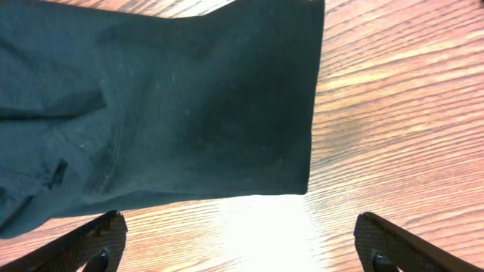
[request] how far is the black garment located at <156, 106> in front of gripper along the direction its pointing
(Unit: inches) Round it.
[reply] About 6 in along the axis.
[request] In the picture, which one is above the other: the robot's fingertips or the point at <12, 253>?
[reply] In the picture, the robot's fingertips are above the point at <12, 253>.
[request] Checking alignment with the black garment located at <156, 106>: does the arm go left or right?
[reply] Left, I think.
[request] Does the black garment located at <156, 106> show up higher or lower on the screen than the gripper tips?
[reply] In the picture, the black garment located at <156, 106> appears higher than the gripper tips.
